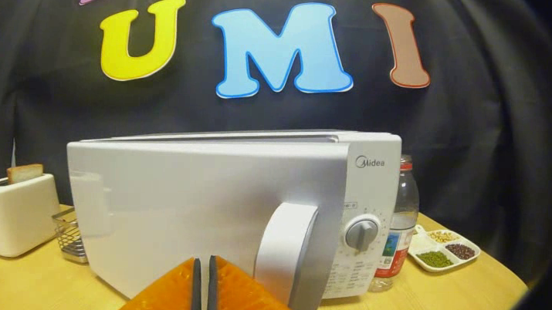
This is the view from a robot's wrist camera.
Operator: Point (296,92) closer than 94 centimetres to the lens? Write 1 for yes and 0 for no.
Robot: 1
Operator: How far away from the viewer does point (378,212) sit in cm?
Robot: about 25.5 centimetres
Operator: What's the camera depth reading for point (228,118) in cm?
Robot: about 62.0 centimetres
Operator: How far does point (383,32) lie from the point of view of this shot in cm?
Robot: about 58.6 centimetres
Operator: What is the depth value of point (174,109) in cm?
Robot: about 62.1 centimetres
